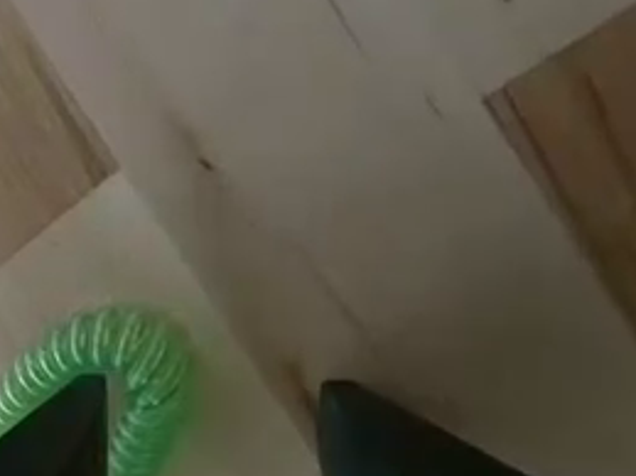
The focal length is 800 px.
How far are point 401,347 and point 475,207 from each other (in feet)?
0.063

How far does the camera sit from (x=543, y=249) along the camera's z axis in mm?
89

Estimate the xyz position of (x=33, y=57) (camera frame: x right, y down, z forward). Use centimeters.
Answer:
(-3.7, -2.4, 10.1)

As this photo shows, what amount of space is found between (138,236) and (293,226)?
0.022m

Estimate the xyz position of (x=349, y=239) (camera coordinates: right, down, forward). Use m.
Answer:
(0.003, 0.000, 0.096)

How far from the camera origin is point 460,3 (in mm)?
84

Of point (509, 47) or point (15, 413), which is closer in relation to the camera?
point (509, 47)

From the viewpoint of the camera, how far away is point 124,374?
108 millimetres

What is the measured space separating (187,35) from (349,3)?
0.064ft

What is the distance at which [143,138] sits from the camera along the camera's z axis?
0.100 m

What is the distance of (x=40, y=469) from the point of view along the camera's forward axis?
7.3 cm

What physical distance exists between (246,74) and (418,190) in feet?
0.077

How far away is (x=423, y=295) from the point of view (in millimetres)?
95

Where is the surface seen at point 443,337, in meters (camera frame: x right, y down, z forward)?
(0.014, 0.012, 0.096)

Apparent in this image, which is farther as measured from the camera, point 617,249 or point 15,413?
point 15,413

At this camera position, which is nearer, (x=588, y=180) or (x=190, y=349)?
(x=588, y=180)

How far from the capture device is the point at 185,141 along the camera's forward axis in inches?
3.86

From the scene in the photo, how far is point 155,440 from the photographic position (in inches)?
4.34

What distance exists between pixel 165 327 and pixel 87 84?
0.034m

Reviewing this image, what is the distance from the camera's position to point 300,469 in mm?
109
